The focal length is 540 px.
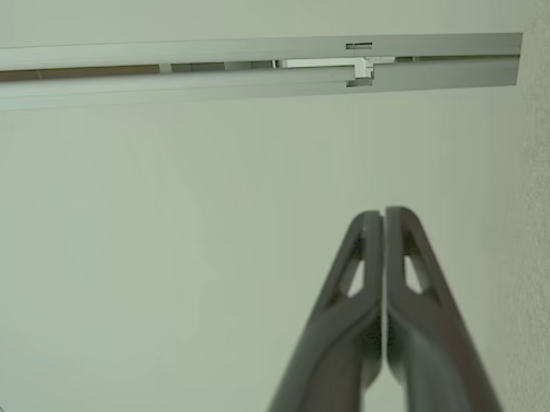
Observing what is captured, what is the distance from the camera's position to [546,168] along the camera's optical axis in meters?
0.32

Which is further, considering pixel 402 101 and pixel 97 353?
pixel 97 353

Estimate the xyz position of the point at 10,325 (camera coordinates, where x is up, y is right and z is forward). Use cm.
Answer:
(-21.4, -46.8, 106.0)

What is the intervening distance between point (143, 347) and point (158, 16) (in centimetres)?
62.2

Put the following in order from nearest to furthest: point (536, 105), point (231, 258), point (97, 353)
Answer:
point (536, 105) < point (231, 258) < point (97, 353)

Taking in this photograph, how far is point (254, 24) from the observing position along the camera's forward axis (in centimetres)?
70.4

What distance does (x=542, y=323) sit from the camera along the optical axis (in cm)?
33.2

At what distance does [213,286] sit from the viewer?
96.5 cm

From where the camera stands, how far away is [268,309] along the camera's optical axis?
98.8 cm

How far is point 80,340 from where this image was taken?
1067mm

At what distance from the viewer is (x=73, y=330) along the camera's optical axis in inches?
41.37

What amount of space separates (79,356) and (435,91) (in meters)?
0.81

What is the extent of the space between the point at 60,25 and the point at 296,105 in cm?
31.7

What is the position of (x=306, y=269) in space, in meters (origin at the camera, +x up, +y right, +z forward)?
(-0.107, 0.055, 0.926)

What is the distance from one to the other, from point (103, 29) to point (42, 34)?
81 mm

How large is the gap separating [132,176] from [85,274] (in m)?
0.22

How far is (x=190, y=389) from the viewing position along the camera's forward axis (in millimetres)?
1125

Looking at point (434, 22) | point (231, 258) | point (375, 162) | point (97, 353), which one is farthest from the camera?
point (97, 353)

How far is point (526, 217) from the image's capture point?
14.32 inches

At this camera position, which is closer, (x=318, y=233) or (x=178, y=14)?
(x=178, y=14)

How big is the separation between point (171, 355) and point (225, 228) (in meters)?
0.32

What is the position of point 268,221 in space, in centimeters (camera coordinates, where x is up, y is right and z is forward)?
(-2.5, -0.9, 87.7)
